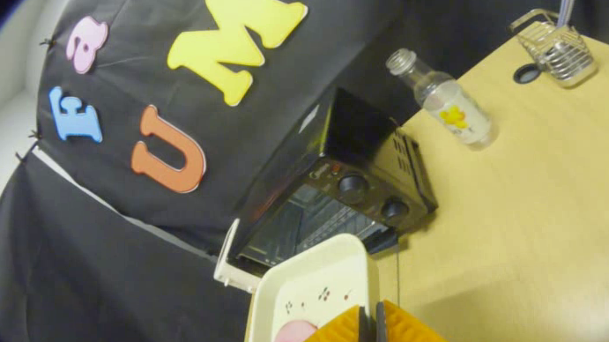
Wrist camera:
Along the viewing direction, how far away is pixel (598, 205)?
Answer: 16.0 centimeters from the camera.
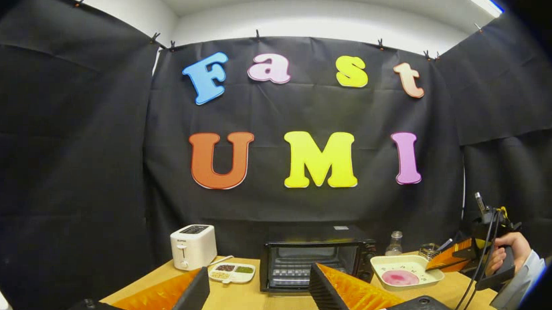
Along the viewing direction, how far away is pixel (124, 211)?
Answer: 73.3 centimeters from the camera.
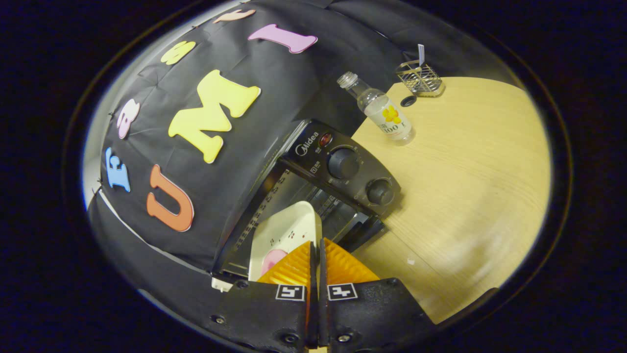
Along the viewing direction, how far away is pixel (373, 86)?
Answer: 53.2 centimeters from the camera.
